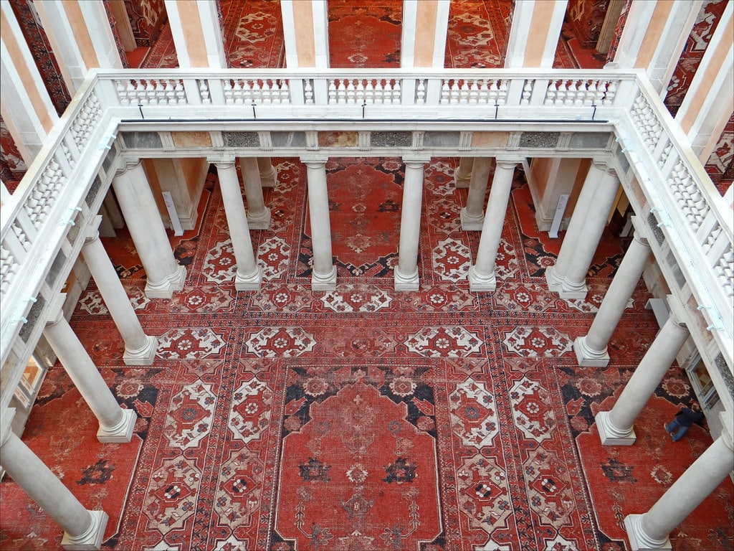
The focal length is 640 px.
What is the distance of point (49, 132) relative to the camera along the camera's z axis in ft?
26.0

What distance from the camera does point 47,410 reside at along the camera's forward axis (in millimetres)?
10266

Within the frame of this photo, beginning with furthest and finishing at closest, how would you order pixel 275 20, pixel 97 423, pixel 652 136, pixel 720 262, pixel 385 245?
pixel 275 20
pixel 385 245
pixel 97 423
pixel 652 136
pixel 720 262

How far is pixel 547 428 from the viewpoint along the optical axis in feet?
33.0

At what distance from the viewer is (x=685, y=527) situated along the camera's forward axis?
890 centimetres

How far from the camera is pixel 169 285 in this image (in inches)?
467

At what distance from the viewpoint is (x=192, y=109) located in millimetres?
9406

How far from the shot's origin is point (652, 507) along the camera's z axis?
8.49 meters

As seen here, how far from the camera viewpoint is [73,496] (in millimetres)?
8438

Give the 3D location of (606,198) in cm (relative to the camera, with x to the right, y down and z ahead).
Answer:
(380, -122, 1021)

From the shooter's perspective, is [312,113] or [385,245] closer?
[312,113]

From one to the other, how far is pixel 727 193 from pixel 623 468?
4.65 m

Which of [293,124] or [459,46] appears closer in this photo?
[293,124]

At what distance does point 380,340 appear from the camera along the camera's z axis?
36.9 feet

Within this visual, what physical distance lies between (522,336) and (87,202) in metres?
7.28

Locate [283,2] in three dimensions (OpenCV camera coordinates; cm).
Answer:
(-113, -370, 873)

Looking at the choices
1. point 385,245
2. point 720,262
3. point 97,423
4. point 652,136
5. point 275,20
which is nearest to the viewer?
point 720,262

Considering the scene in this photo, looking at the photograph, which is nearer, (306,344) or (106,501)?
(106,501)

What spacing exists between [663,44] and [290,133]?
5.42 m

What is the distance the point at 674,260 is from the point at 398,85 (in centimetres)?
442

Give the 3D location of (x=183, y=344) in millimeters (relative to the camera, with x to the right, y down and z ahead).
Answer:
(-3189, 1192, 11211)

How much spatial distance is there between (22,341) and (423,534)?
569cm

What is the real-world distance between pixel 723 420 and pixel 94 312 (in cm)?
1002
